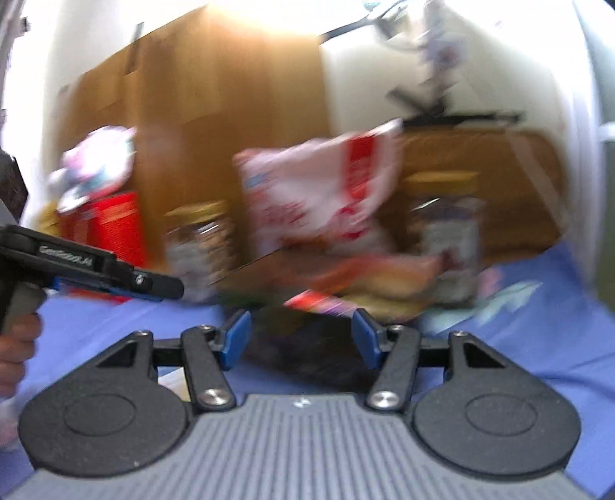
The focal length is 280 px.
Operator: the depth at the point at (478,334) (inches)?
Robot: 9.4 inches.
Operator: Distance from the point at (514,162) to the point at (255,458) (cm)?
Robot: approx 46.2 centimetres
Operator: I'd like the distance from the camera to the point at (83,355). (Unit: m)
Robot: It's roughly 0.266 metres from the lens.
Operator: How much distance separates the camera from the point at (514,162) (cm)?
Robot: 32.3 centimetres from the camera.
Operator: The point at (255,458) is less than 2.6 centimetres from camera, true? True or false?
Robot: false
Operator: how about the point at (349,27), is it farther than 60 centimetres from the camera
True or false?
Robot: false
